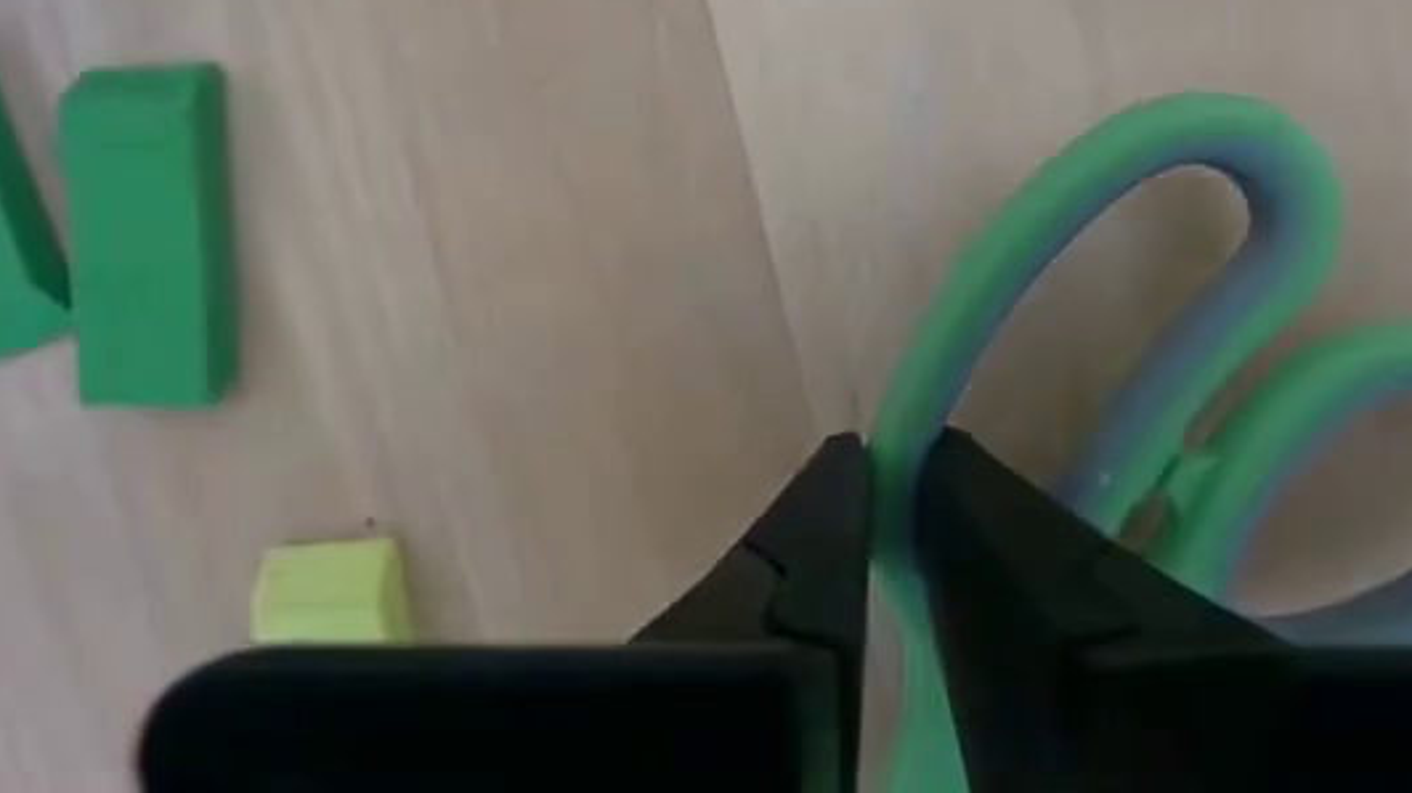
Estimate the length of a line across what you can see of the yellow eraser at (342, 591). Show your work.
True span ≈ 2.3 cm
Endpoints: (253, 591), (404, 591)
Span in the image = 404 - 253 = 151 px
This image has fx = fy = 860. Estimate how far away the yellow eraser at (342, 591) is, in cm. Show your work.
Distance from the camera = focal length × true span / span in the image = 860 × 2.3 / 151 = 13.1 cm
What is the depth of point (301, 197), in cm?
12.4
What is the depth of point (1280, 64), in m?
0.111
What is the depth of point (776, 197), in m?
0.118
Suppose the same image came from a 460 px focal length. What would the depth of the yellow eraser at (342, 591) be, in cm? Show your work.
Distance from the camera = focal length × true span / span in the image = 460 × 2.3 / 151 = 7.0 cm
